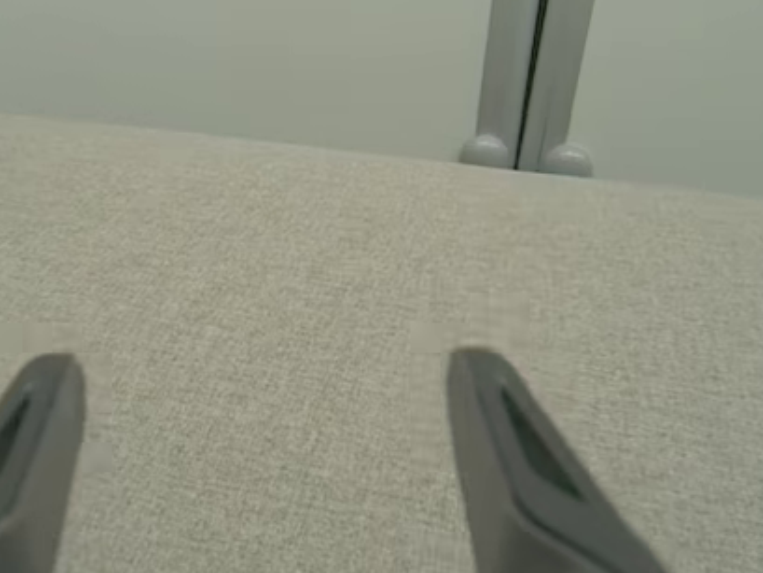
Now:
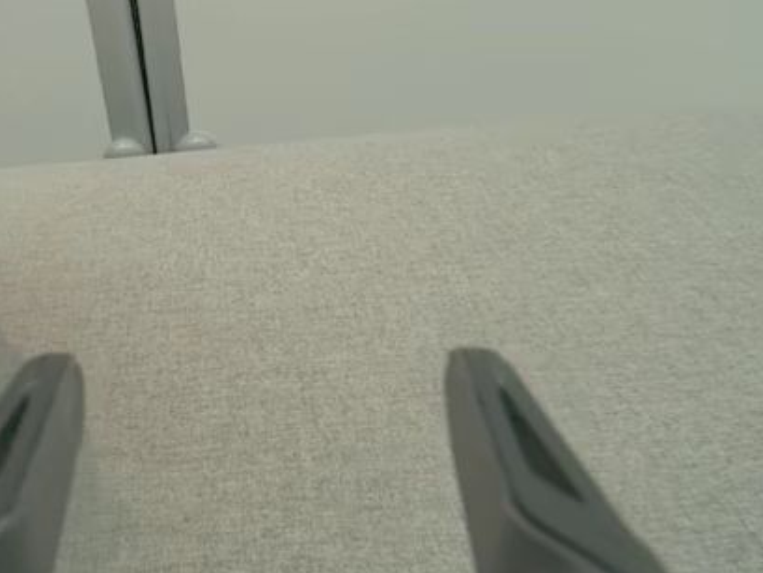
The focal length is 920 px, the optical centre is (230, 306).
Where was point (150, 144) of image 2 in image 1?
[515, 148]
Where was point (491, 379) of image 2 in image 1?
on the gripper
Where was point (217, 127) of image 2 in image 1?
[593, 144]
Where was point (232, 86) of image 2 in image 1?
[632, 103]
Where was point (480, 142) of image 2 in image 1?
out of view
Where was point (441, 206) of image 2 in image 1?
out of view
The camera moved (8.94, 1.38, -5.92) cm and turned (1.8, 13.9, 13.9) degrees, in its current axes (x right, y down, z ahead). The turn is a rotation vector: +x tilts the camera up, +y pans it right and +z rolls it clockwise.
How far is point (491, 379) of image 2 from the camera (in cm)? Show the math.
Match in image 1: it moves with the camera, so can't triangulate
Estimated depth ≈ 10.0 cm
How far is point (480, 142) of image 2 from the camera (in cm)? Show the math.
Match in image 1: out of view, so can't triangulate
Estimated depth ≈ 48.2 cm
